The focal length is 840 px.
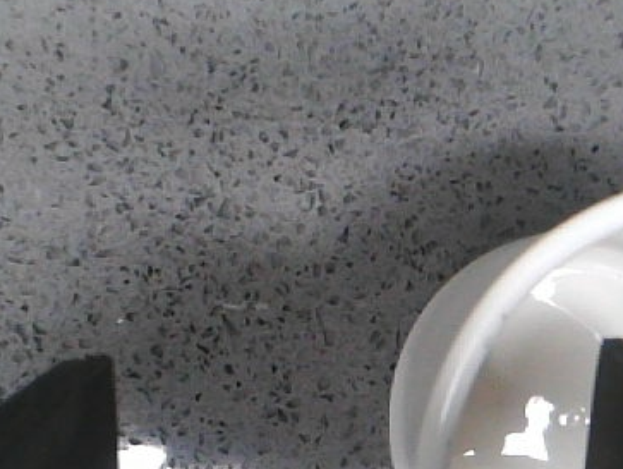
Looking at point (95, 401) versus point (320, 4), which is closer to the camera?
point (95, 401)

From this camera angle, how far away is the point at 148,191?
20.4cm

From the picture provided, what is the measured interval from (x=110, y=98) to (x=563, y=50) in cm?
11.1

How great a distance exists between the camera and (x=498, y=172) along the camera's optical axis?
205 mm

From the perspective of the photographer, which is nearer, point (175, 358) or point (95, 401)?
point (95, 401)

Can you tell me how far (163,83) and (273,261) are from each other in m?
0.05

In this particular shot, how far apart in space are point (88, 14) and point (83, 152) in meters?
0.03

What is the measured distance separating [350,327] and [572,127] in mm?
73

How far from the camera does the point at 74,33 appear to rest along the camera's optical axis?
8.11 inches

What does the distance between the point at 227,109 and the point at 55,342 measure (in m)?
0.07

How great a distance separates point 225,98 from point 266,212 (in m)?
0.03

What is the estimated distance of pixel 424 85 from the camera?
8.10 inches

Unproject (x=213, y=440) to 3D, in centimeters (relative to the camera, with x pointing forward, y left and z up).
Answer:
(20.1, 2.3, -4.8)

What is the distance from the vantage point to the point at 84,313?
20.2cm

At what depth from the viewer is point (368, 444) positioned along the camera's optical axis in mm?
201

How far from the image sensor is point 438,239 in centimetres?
20.4

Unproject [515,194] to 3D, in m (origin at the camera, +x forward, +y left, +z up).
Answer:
(0.205, -0.050, 0.010)

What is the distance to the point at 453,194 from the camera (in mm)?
204

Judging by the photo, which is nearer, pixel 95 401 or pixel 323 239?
pixel 95 401

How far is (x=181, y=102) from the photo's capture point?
0.673 ft

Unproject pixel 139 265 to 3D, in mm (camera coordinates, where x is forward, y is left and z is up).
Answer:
(203, 41, -7)
